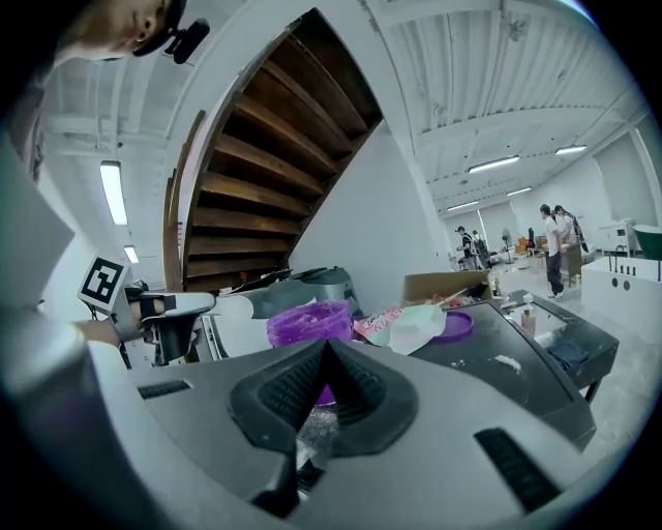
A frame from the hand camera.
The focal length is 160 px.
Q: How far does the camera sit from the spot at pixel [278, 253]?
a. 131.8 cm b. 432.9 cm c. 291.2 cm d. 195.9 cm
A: d
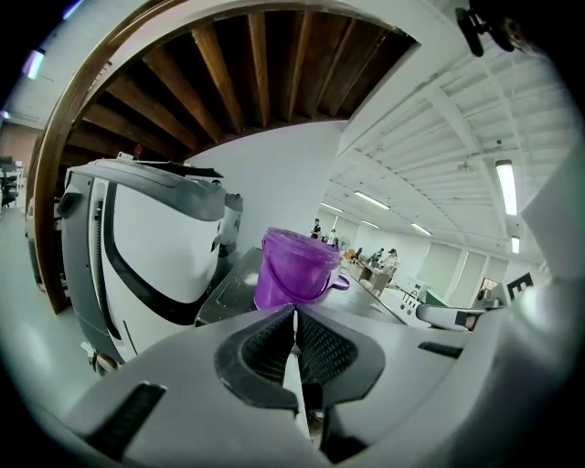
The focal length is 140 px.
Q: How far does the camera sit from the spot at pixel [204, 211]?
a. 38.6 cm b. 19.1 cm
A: a
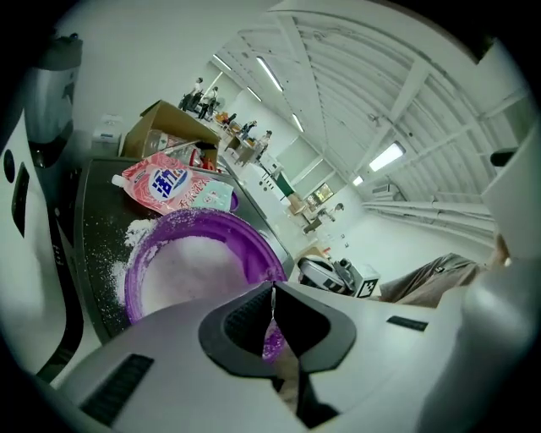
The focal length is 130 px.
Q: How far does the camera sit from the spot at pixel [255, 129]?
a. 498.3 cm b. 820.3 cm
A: a
